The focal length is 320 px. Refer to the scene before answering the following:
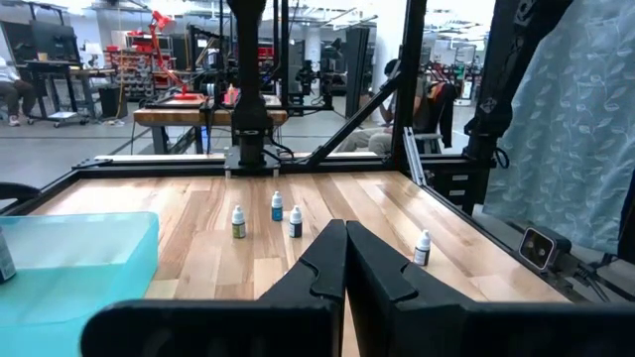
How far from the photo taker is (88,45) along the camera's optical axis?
13.069 ft

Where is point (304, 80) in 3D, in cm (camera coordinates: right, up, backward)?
(-17.7, 111.5, -355.0)

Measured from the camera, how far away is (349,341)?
302 millimetres

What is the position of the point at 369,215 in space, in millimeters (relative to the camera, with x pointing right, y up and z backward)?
(87, -60, -567)

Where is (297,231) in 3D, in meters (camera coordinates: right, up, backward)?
(-0.035, -0.076, -0.493)

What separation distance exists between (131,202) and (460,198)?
807 millimetres

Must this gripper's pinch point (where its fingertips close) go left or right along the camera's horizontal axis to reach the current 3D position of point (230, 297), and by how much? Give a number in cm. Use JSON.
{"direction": "left", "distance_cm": 11.1}

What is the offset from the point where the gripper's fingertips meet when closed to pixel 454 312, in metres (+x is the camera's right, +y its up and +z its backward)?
(0.007, 0.003, 0.070)

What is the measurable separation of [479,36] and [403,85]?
12.922 feet

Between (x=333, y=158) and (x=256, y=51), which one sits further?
(x=333, y=158)

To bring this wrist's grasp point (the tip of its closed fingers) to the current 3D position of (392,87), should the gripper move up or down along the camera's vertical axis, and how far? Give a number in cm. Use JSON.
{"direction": "up", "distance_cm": 24.1}

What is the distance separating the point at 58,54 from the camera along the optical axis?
393.2 centimetres

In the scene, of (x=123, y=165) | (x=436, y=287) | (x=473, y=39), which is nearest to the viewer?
(x=436, y=287)

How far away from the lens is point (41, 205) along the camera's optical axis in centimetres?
56.4

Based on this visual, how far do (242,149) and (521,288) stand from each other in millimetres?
583

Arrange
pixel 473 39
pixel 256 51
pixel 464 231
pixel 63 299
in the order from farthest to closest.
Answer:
pixel 473 39
pixel 256 51
pixel 464 231
pixel 63 299

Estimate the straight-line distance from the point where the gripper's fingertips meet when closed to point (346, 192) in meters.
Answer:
0.559

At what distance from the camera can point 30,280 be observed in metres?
0.381

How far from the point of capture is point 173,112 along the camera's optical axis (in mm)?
1043

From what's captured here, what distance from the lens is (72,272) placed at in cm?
39.6

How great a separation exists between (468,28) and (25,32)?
17.431ft

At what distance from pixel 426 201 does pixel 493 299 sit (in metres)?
0.285

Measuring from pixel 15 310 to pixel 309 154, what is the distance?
0.630 meters

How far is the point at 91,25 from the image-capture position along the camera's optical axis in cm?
391.6

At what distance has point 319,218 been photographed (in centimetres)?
54.9

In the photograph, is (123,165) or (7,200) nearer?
(7,200)
